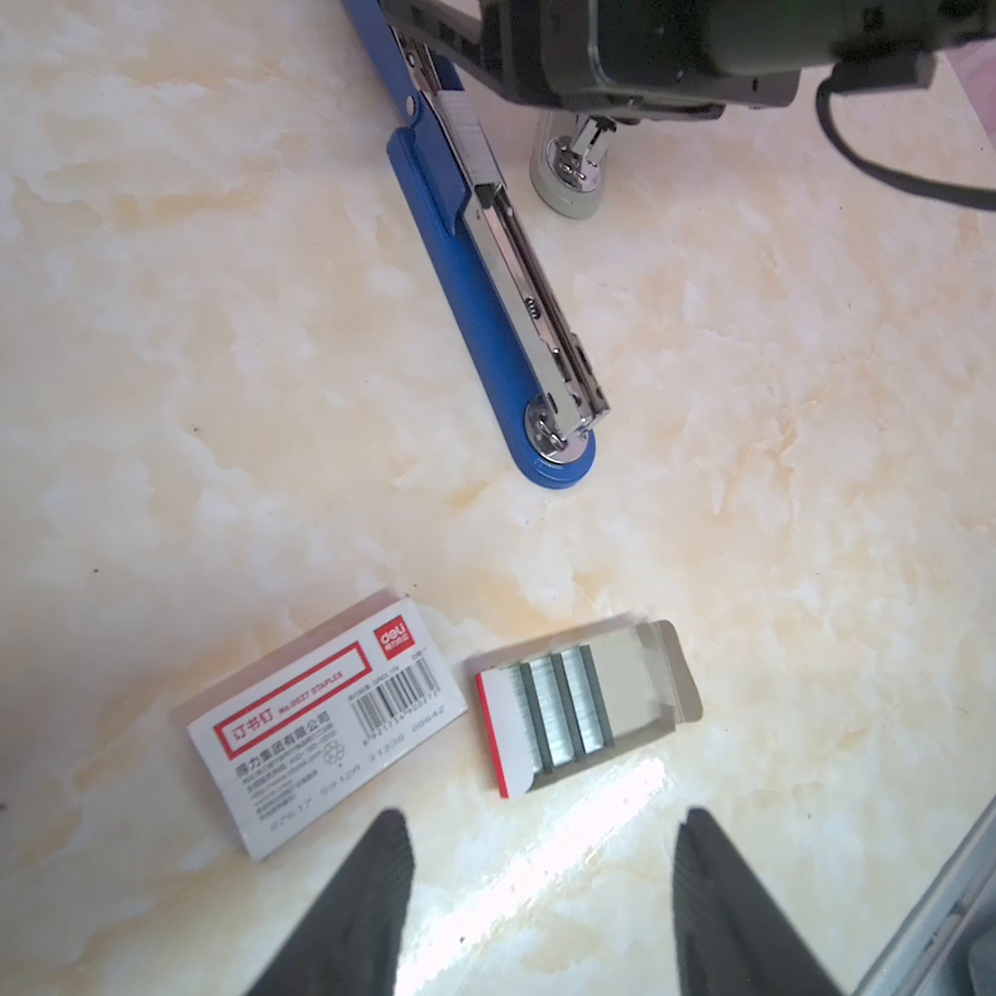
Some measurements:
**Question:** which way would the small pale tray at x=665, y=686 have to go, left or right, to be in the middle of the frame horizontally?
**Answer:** left

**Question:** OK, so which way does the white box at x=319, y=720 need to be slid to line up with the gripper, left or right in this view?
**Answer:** right

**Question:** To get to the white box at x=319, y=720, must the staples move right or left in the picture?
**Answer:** left

